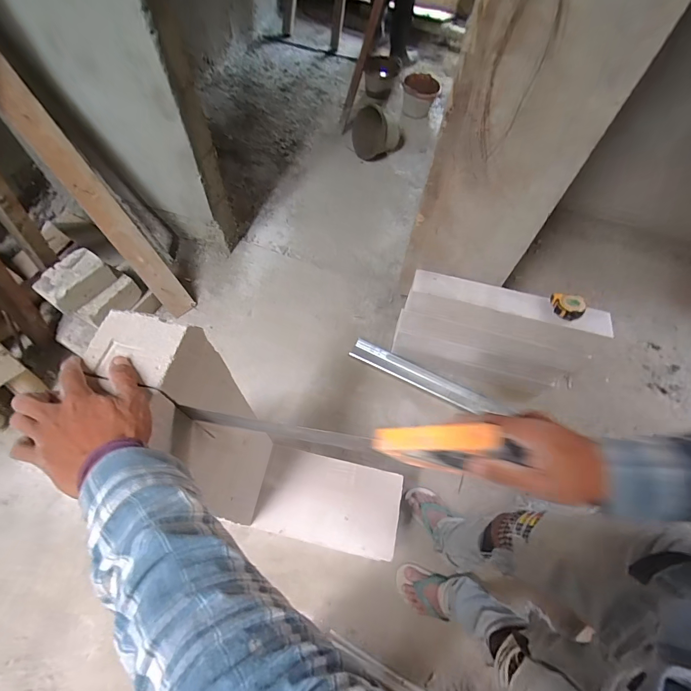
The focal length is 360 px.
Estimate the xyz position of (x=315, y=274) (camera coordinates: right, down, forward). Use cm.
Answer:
(-13.5, -32.4, 164.1)

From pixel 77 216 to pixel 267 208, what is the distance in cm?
86.9

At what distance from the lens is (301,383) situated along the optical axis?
4.769ft

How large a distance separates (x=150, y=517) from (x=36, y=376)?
4.488 ft

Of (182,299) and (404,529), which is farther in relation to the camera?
(182,299)

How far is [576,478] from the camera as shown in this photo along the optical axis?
0.971ft

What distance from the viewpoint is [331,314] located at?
1.525 meters

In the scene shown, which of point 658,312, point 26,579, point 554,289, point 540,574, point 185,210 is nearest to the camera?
point 540,574

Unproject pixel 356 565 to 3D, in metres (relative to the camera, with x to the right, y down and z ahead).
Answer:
(0.033, 0.677, 1.107)

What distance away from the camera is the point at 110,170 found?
4.442 ft

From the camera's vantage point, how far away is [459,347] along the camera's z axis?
1.265 m

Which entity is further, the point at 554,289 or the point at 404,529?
the point at 554,289

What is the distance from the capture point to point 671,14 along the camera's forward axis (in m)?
0.613

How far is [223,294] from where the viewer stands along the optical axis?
60.52 inches

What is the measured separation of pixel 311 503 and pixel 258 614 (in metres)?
0.739

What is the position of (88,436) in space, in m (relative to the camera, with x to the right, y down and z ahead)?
(-0.224, 0.079, 0.314)

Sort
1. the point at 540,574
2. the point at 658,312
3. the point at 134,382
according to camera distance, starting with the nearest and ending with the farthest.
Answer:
the point at 134,382
the point at 540,574
the point at 658,312

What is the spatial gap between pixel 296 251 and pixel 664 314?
5.441 ft

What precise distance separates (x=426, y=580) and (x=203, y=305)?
1.275 m

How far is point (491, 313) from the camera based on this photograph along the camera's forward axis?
1.097m

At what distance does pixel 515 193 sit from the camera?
3.198 feet

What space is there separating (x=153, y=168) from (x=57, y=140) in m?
0.280
